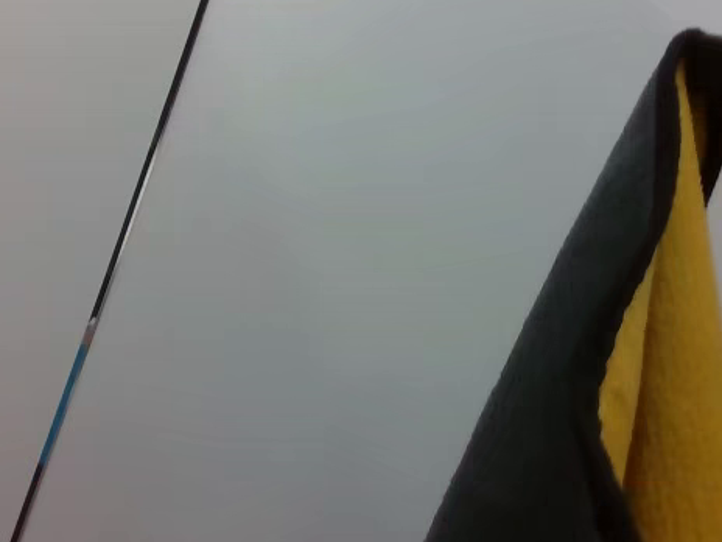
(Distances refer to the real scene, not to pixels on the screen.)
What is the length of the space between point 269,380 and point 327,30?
8.27 inches

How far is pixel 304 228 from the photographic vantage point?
0.53 meters

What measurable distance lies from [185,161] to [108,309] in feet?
0.30

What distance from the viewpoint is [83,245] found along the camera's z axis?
515 mm

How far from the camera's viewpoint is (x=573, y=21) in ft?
2.08

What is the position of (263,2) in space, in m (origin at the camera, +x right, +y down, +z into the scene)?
(-0.056, -0.156, 0.548)

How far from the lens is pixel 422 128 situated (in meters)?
0.57

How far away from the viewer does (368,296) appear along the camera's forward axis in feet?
1.76

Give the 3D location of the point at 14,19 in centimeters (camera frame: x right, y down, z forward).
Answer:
(-19.6, -14.3, 53.1)

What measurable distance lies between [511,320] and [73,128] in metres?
0.28

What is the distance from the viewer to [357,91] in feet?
1.83

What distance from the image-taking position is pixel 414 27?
0.58m

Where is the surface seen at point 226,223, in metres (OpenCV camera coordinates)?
(-0.074, -0.026, 0.519)

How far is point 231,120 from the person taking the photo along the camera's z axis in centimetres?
53.0

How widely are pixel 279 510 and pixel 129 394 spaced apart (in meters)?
0.10

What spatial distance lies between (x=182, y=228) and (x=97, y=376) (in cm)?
9.1

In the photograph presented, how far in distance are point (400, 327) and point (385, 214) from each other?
0.07 metres

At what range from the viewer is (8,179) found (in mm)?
513
